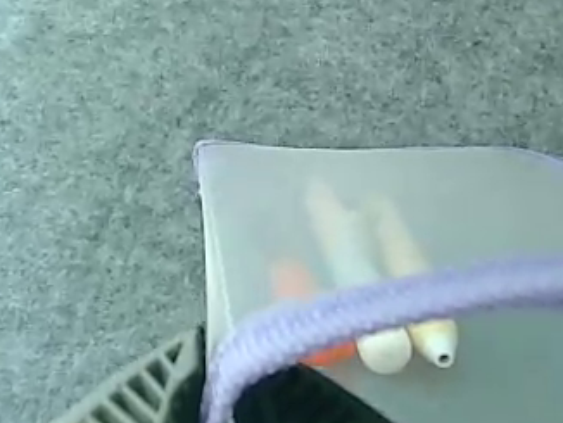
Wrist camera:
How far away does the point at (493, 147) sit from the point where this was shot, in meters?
0.321 m
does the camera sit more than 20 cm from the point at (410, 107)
yes
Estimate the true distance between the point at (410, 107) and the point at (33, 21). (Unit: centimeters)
15.6 cm
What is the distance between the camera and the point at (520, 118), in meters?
0.327 m
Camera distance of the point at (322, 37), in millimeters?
327 mm
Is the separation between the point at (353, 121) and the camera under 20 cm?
no
